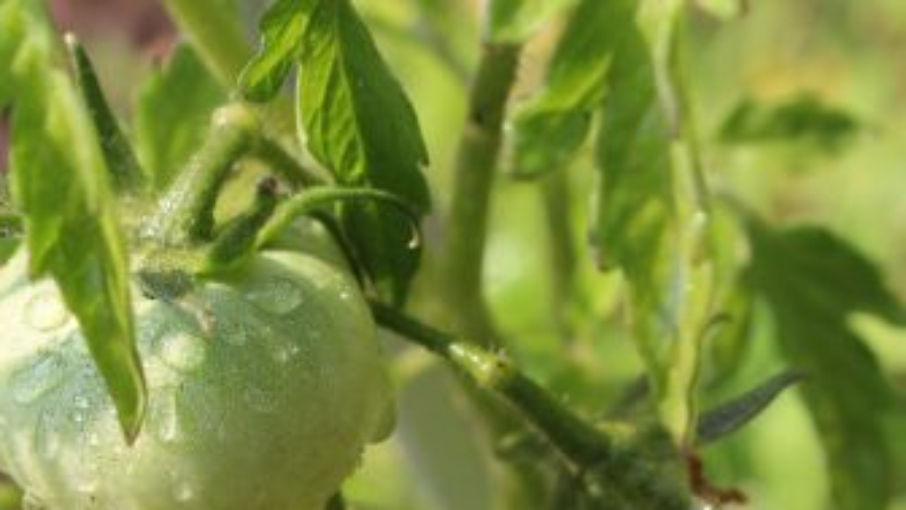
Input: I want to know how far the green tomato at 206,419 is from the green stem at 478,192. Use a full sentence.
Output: The straight-line distance between the green tomato at 206,419 and the green stem at 478,192 is 6.4 cm.
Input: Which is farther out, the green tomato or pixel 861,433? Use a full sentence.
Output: As for the green tomato and pixel 861,433, the farther away is pixel 861,433.
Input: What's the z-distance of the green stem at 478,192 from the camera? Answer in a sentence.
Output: The distance between the camera and the green stem at 478,192 comes out to 35.8 cm.
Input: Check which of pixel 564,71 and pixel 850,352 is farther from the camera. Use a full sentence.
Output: When pixel 564,71 and pixel 850,352 are compared by camera distance, the farther is pixel 850,352.
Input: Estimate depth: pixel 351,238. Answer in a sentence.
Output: The distance between the camera and pixel 351,238 comes out to 33.1 cm.
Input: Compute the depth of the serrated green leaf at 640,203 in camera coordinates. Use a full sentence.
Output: The distance between the lens and the serrated green leaf at 640,203 is 33.3 cm.
